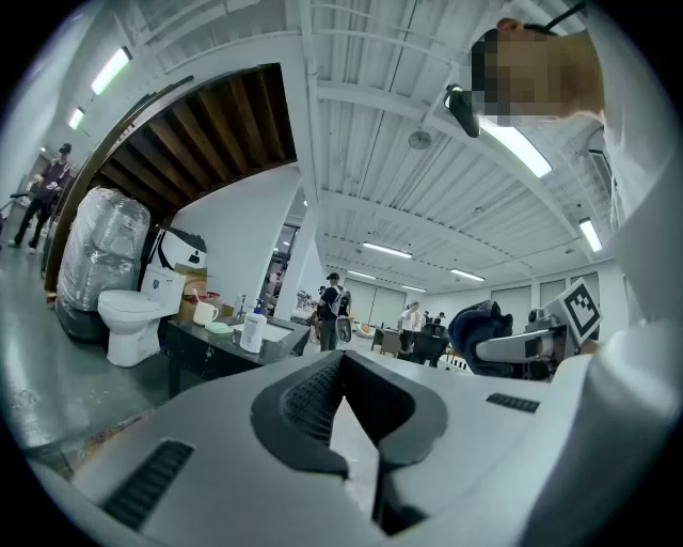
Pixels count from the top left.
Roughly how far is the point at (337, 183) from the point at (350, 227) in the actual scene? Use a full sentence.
The vector from the point at (337, 183) to the point at (350, 227) has a length of 1.36 meters.
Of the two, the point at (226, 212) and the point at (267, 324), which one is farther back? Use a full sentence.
Of the two, the point at (226, 212) and the point at (267, 324), the farther is the point at (226, 212).
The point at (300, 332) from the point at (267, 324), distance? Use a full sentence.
Going straight from the point at (300, 332) to the point at (267, 324) covers 0.27 meters.
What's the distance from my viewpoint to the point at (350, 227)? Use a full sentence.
The point at (350, 227) lies at roughly 3.64 meters from the camera.
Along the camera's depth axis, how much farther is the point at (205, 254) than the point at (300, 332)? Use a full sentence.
The point at (205, 254) sits deeper in the scene than the point at (300, 332), by 0.39 meters.
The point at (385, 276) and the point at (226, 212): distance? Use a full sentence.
The Euclidean distance from the point at (385, 276) to the point at (226, 212) measures 4.48 meters.
